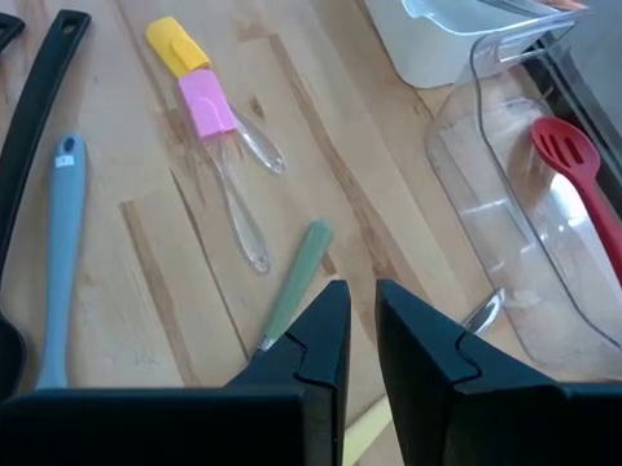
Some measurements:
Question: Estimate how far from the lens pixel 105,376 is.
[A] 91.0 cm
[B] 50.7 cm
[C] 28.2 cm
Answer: C

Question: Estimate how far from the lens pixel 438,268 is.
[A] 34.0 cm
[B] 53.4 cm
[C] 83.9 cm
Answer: A

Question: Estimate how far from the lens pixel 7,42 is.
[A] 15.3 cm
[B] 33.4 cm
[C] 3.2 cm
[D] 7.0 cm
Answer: B

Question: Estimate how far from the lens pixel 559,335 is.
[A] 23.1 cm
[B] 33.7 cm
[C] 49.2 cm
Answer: B

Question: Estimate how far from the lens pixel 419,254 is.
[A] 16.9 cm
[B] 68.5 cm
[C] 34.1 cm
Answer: C

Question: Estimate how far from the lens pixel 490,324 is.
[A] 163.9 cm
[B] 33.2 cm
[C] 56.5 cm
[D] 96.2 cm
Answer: B

